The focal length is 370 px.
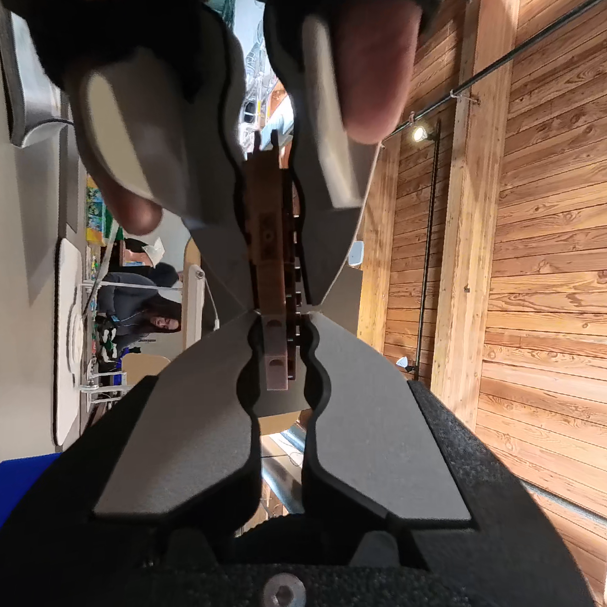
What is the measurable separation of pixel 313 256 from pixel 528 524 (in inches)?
3.30

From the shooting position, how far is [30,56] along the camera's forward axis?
0.257m

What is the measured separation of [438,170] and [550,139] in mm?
1036

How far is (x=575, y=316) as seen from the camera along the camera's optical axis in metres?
2.386

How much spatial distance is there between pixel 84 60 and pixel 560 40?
3561 millimetres

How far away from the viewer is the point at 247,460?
0.069m

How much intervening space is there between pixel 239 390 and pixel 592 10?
3533mm

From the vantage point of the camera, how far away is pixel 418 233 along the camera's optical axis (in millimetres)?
3780

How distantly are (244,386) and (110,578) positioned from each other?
0.166ft

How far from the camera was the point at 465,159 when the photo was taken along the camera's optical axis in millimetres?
2857

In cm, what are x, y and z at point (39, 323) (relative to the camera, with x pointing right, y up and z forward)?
(-22.7, -2.0, 30.4)

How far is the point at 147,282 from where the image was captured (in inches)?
103.56

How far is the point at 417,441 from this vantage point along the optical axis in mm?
77

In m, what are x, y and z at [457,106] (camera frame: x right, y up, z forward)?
(1.123, 1.420, 2.963)

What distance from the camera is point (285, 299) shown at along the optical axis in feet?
0.381

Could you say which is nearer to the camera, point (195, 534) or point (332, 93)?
point (195, 534)

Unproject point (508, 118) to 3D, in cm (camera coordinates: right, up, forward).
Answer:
(151.3, 134.0, 300.9)

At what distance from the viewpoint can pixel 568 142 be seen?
258.3 centimetres

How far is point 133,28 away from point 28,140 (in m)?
0.220
